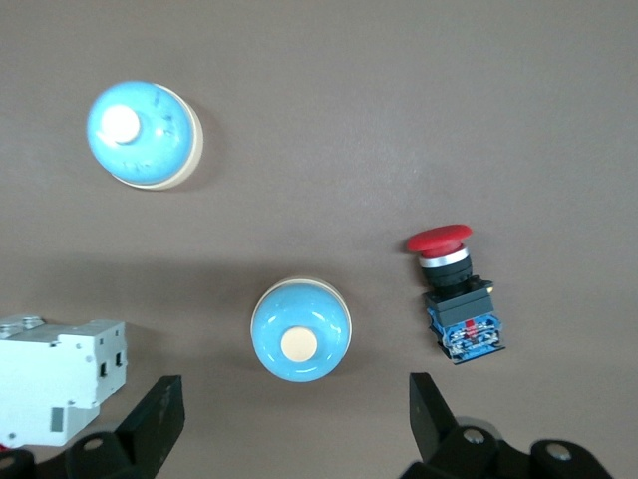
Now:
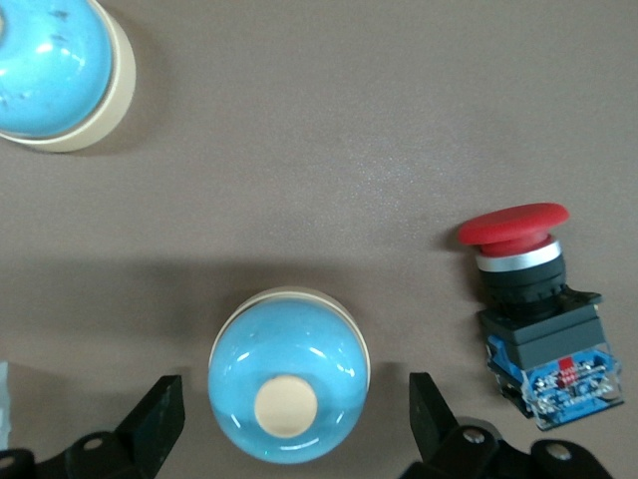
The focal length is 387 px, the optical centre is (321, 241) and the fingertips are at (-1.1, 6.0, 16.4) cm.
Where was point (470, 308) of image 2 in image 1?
[418, 291]
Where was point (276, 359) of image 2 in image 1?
[293, 318]
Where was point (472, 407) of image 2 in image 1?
[419, 355]
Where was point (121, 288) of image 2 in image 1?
[194, 276]
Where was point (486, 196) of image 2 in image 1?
[429, 217]
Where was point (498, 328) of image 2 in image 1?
[431, 303]
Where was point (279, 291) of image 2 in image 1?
[295, 279]
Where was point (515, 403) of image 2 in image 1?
[443, 351]
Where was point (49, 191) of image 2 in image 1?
[151, 214]
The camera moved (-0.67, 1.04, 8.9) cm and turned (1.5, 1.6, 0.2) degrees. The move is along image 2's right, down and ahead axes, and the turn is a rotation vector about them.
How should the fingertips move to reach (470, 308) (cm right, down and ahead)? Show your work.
Match in image 1: (418, 291)
Lens distortion: small
With the camera's turn undone = (418, 291) rotated by (-1.5, -1.6, -0.2) degrees = (407, 301)
Shift in x = 407 - 470 = -63 px
Pixels from centre = 407 - 321 = 86 px
Depth = (focal length × move right - pixels from centre × move ahead) / shift = (387 × (-0.67) - 86 × 8.9) / (-63) = (-259.29 - 765.4) / (-63) = -1024.69 / (-63) = 16.3 cm
Right of the camera = (x - centre x) × depth / focal length = (470 - 321) × 16.3 / 387 = 6.3 cm
Down from the camera = (y - centre y) × depth / focal length = (308 - 241) × 16.3 / 387 = 2.8 cm
Offset = (right, down, depth) - fingertips = (6.3, 2.8, 16.3) - (-1.1, 6.0, 16.4) = (7.4, -3.2, -0.1) cm
Is that point where the fingertips would close? no
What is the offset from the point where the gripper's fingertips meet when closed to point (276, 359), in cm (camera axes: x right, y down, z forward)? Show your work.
Match in image 1: (293, 318)
Lens distortion: small
With the camera's turn undone = (293, 318) rotated by (-1.5, -1.6, -0.2) degrees = (282, 329)
Shift in y = 329 - 359 = -30 px
Pixels from centre = 329 - 241 = 88 px
Depth = (focal length × move down - pixels from centre × move ahead) / shift = (387 × 1.04 - 88 × 8.9) / (-30) = (402.48 - 783.2) / (-30) = -380.72 / (-30) = 12.7 cm
Right of the camera = (x - centre x) × depth / focal length = (276 - 321) × 12.7 / 387 = -1.5 cm
Down from the camera = (y - centre y) × depth / focal length = (359 - 241) × 12.7 / 387 = 3.9 cm
Offset = (right, down, depth) - fingertips = (-1.5, 3.9, 12.7) - (-1.1, 6.0, 16.4) = (-0.4, -2.1, -3.7) cm
Is that point where the fingertips would close? no
